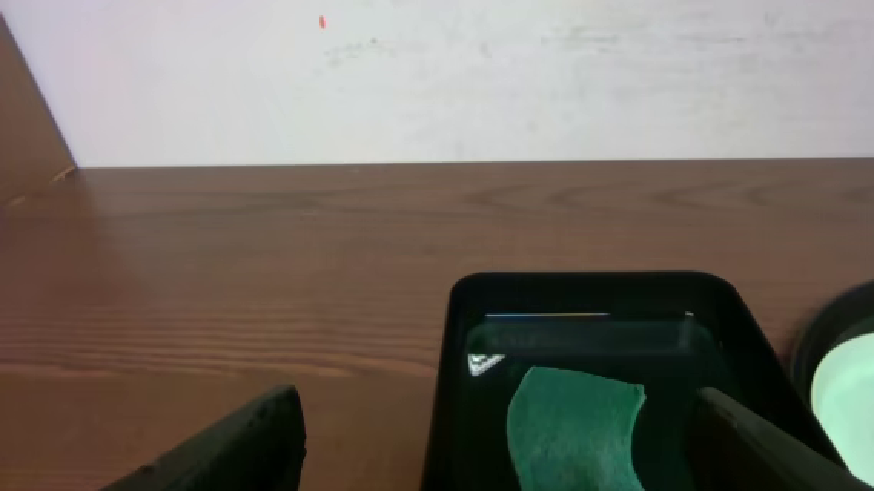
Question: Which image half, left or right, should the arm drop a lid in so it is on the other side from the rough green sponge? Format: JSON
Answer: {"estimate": "left"}

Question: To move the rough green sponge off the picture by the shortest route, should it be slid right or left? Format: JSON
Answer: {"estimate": "right"}

